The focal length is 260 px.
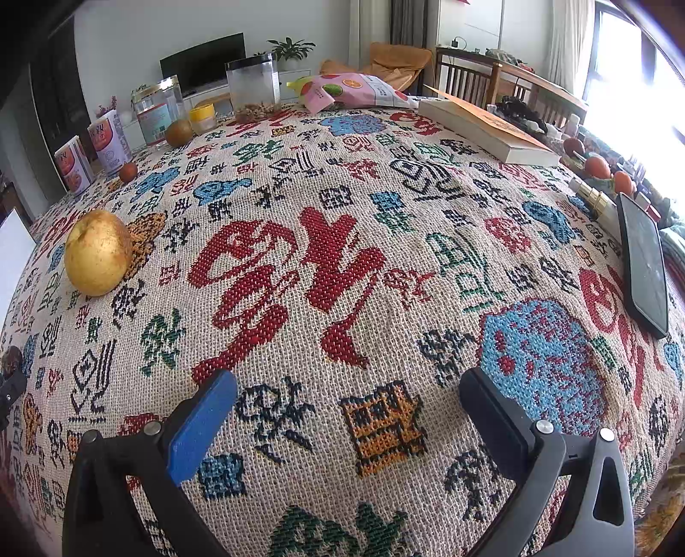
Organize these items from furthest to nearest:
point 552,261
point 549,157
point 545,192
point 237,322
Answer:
1. point 549,157
2. point 545,192
3. point 552,261
4. point 237,322

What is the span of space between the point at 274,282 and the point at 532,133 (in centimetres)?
72.3

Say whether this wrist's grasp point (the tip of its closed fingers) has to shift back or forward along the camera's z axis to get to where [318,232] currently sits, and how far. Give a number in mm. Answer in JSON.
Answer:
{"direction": "forward", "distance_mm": 36}

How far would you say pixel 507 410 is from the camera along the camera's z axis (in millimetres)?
70

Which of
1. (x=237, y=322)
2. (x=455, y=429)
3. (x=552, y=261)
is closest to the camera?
(x=455, y=429)

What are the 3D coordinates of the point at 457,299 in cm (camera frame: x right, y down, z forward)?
(5.9, 0.2, 13.3)

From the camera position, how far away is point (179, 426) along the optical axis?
0.212 feet

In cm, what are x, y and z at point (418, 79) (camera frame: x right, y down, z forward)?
(61.7, -185.1, 163.5)

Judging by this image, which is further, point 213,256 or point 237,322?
point 213,256

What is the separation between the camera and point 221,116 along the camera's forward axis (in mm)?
397

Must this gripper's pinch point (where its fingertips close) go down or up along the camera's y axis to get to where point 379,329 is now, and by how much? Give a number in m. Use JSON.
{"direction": "up", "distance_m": 0.020}

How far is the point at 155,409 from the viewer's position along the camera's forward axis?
0.320 ft

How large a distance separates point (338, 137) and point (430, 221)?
17.2 cm

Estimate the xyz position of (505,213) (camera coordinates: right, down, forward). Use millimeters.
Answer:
(133, -68, 184)

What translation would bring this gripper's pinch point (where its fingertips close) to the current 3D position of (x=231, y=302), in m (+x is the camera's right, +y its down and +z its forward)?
(-0.064, -0.032, 0.005)

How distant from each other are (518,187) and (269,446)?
0.956ft

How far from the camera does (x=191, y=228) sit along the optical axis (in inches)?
6.79

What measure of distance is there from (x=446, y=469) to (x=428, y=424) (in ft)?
0.072

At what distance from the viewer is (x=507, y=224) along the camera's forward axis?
17.6cm

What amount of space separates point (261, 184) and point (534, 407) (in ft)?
0.827

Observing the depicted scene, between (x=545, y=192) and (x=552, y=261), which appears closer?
(x=552, y=261)

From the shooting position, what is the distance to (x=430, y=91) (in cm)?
166.3

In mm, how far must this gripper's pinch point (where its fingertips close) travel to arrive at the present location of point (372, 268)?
57

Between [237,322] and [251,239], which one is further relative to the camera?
[251,239]

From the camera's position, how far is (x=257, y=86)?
0.985 feet

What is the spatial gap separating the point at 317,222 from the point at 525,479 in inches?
6.84

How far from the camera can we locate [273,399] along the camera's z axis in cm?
10.5
